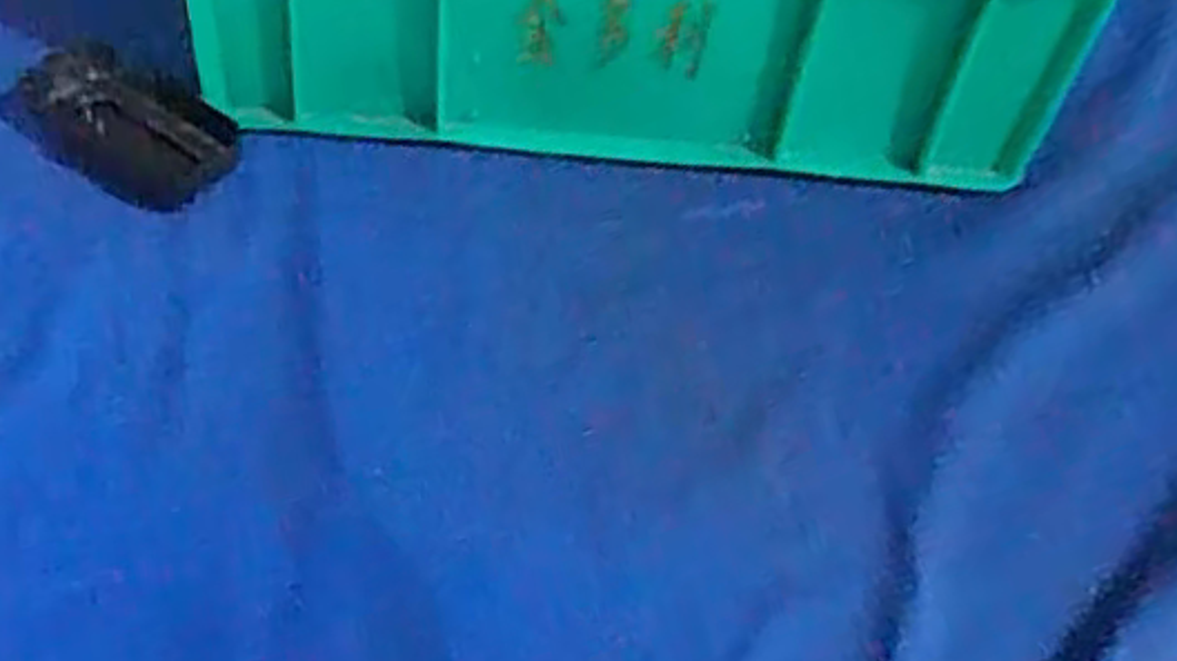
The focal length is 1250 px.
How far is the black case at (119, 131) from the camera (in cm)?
58.6
